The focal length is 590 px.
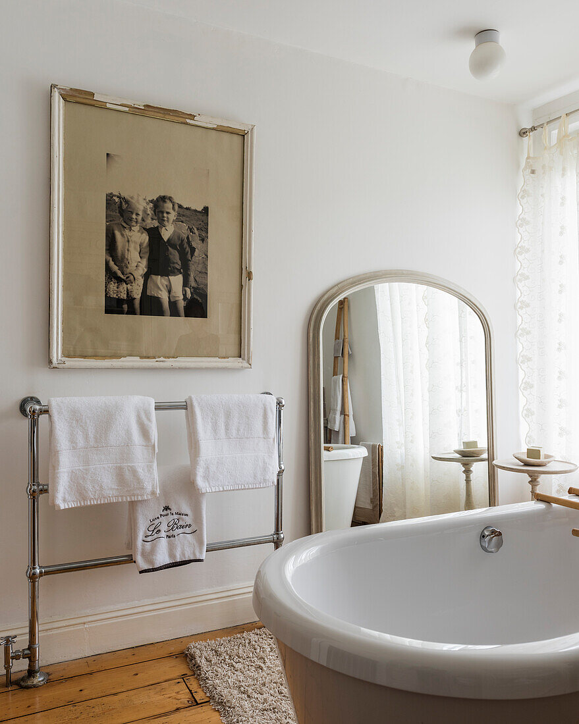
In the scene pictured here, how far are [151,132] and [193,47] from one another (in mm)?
390

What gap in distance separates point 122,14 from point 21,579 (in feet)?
6.48

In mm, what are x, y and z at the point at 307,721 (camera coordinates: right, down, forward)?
(35, 716, 1171)

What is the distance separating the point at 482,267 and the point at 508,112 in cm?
83

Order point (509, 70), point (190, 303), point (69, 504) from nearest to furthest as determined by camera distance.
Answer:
point (69, 504) → point (190, 303) → point (509, 70)

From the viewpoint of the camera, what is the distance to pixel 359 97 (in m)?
2.56

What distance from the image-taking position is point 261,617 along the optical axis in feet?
4.15

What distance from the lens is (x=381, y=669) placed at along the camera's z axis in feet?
3.31

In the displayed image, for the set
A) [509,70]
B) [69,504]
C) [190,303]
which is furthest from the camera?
[509,70]

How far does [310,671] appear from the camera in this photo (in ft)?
3.71

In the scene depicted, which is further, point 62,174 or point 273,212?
point 273,212

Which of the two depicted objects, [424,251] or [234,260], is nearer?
[234,260]

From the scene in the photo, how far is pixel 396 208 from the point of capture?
8.66 feet

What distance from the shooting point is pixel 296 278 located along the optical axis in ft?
7.87

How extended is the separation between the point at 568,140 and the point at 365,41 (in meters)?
1.11

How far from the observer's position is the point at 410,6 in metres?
2.12

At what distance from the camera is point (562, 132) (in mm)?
2793

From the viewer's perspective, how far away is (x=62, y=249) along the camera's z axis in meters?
1.96

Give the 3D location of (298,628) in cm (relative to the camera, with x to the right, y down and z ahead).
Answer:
(2, 51, 113)

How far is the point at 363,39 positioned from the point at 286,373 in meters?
1.38

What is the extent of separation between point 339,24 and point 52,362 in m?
1.65

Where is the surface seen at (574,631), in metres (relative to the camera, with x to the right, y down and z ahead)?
(0.98, 0.93, 2.02)

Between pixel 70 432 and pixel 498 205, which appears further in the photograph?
pixel 498 205
